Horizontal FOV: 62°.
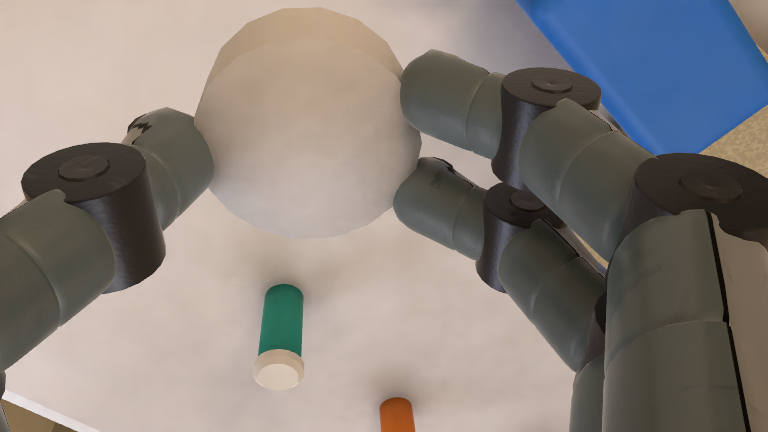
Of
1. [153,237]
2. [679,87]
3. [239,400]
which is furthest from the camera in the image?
[239,400]

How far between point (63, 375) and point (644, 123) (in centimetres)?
41.1

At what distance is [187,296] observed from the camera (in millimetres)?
415

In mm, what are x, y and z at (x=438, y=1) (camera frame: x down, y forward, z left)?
(-107, 316, -27)

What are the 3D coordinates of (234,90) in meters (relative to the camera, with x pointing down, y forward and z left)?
(-0.022, 0.112, 0.027)

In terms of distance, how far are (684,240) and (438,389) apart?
1.444 feet

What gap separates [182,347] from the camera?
44.1cm

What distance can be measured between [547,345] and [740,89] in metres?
0.256

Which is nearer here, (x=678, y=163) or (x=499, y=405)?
(x=678, y=163)

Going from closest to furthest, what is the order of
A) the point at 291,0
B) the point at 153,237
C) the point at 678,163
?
the point at 678,163 < the point at 153,237 < the point at 291,0

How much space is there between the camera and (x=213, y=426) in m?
0.493

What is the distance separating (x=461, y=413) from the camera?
1.666 feet

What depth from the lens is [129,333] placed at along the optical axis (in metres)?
0.430

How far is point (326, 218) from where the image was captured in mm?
126

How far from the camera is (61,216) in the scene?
9.1 cm

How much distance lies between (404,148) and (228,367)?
0.374 metres

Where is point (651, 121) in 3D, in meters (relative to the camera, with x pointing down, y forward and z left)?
(-0.040, 0.267, -0.113)

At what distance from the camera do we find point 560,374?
0.489 m

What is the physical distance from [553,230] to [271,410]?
1.387ft

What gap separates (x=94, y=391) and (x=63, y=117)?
22.2 cm

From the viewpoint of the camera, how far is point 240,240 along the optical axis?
1.286 ft

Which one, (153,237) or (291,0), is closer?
(153,237)
